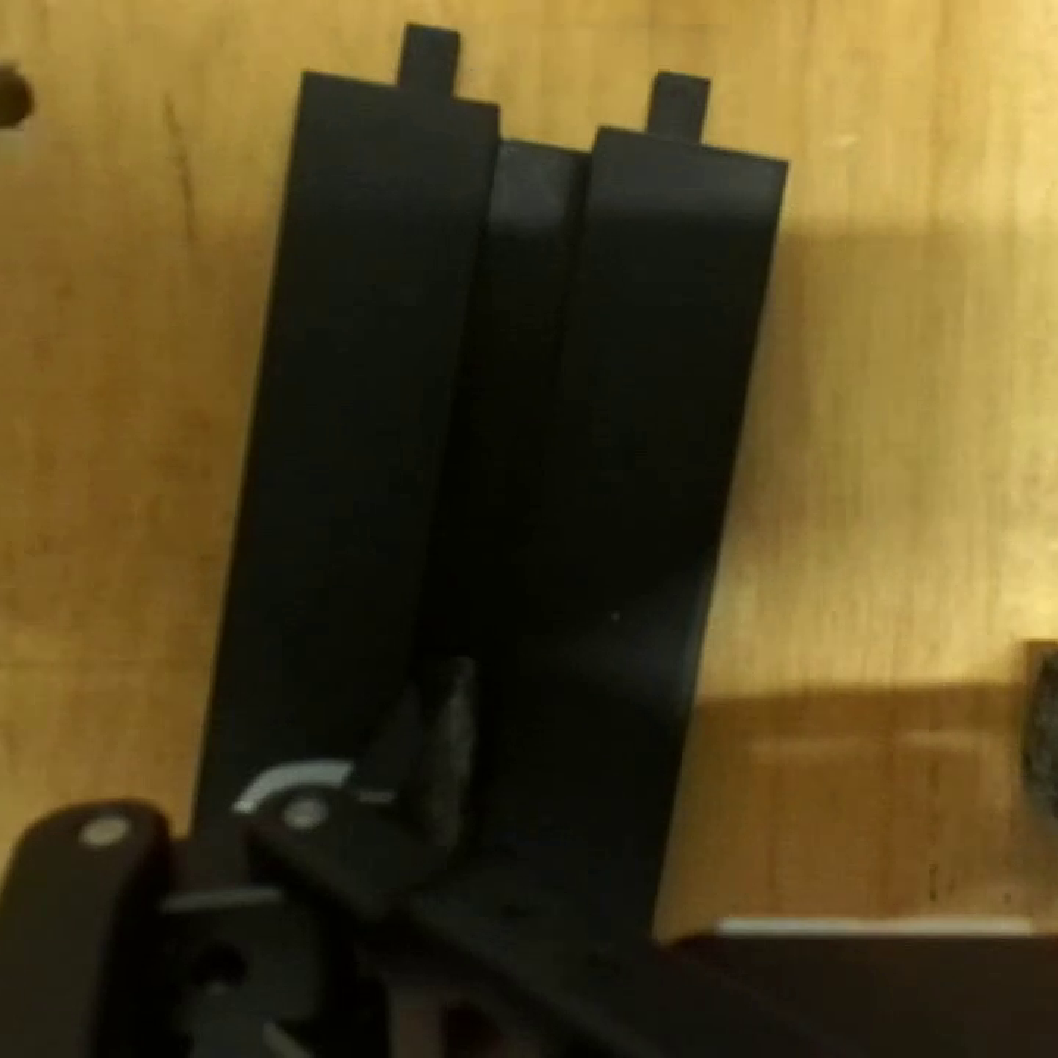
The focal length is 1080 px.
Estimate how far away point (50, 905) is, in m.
0.10
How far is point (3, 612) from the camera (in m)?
0.15
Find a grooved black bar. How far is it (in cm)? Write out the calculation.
Location: (394, 149)
Edge pixels: (298, 759), (403, 91)
Apparent span = √((403 − 298)² + (759 − 91)²) = 676 px
Real span ≈ 9.4 cm
Distance from the camera = focal length × real span ÷ apparent span = 1080 × 9.4 ÷ 676 = 15.0 cm
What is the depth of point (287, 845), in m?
0.11
